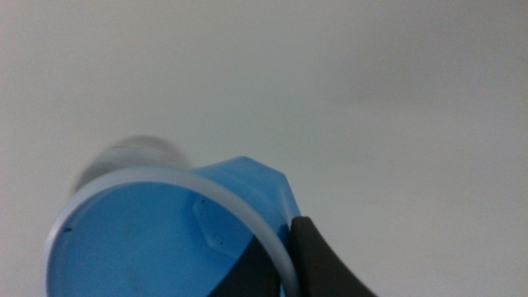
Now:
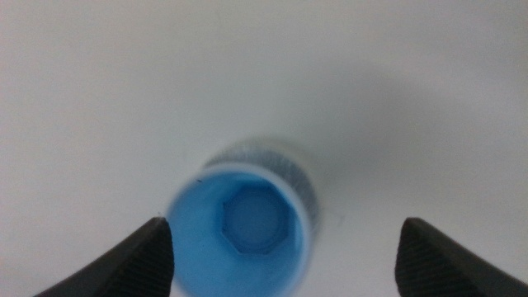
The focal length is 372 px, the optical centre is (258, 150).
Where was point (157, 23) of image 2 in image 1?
[15, 58]
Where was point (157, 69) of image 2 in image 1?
[23, 98]
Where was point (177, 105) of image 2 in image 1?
[45, 125]
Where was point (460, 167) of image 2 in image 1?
[296, 121]
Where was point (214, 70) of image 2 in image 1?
[70, 87]
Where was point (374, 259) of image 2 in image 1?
hidden
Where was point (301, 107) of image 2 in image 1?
[151, 101]
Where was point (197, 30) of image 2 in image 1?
[48, 56]
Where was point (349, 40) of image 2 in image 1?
[177, 32]
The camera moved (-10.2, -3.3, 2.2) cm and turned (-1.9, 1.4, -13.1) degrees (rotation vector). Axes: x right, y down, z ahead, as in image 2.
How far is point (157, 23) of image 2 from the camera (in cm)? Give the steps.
In image 1: (15, 58)
Lens distortion: small
With the camera's turn undone = (15, 58) rotated by (1.9, -1.4, 13.1) degrees = (29, -12)
Parallax in x = 29 - 157 = -128 px
Pixels from centre = 29 - 258 = -229 px
Depth = (focal length * move right - pixels from centre * move ahead) / parallax = (372 * (-10.2) - (-229) * 2.2) / (-128) = (-3794.4 - (-503.8)) / (-128) = -3290.6 / (-128) = 25.7 cm
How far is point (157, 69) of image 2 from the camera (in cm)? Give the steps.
In image 1: (23, 98)
Lens distortion: small
With the camera's turn undone = (23, 98) rotated by (1.9, -1.4, 13.1) degrees = (28, 30)
Parallax in x = 28 - 157 = -129 px
Pixels from centre = 28 - 258 = -230 px
Depth = (focal length * move right - pixels from centre * move ahead) / parallax = (372 * (-10.2) - (-230) * 2.2) / (-129) = (-3794.4 - (-506)) / (-129) = -3288.4 / (-129) = 25.5 cm
